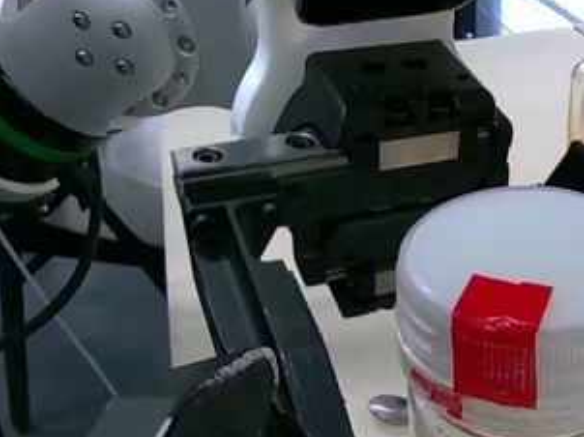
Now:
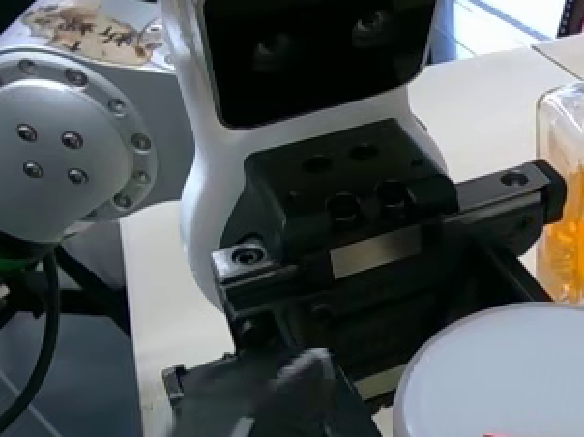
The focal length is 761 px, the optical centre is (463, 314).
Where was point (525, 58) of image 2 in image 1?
[566, 37]
